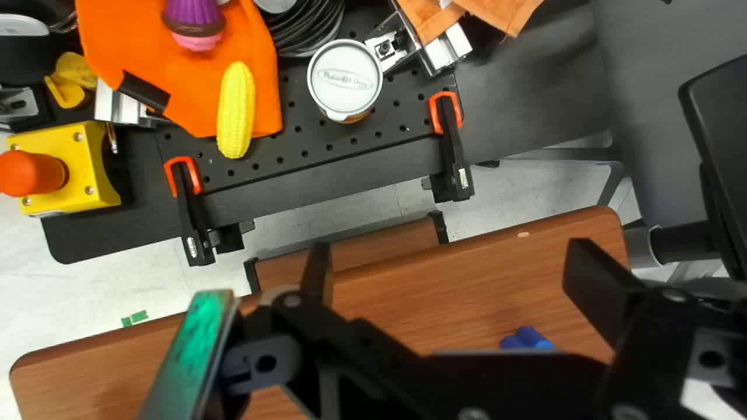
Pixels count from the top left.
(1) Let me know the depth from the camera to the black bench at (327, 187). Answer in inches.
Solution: 17.5 inches
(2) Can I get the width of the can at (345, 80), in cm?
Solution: 6.7 centimeters
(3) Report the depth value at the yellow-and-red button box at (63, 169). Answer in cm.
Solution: 39.4 centimeters
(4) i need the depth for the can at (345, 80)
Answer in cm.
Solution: 38.2 centimeters
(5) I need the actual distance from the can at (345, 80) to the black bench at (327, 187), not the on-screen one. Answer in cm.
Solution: 11.4 centimeters
